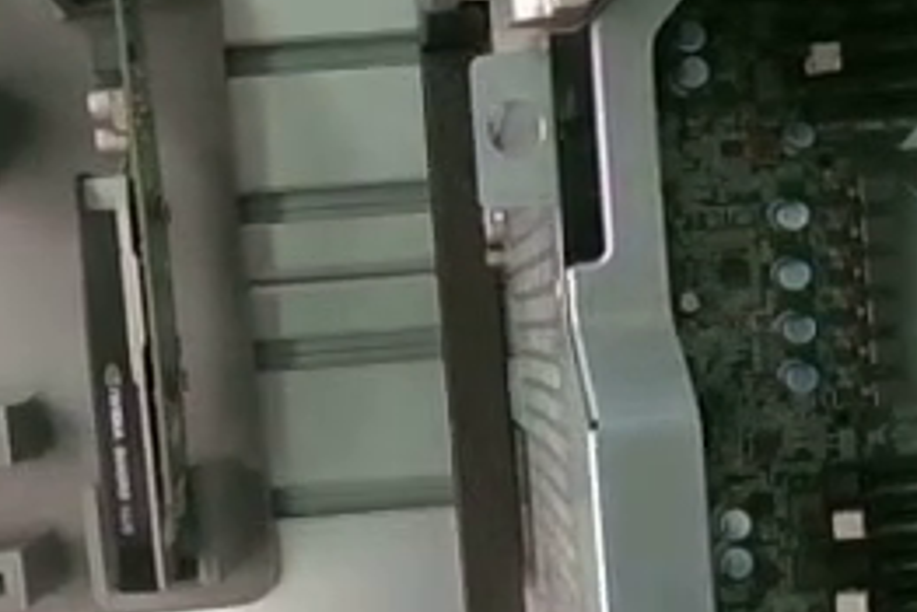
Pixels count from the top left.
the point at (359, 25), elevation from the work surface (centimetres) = 0.0
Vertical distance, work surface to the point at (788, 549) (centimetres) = 2.0
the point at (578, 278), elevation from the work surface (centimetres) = 15.3
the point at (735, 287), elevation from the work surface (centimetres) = 1.9
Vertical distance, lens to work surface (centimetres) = 37.2
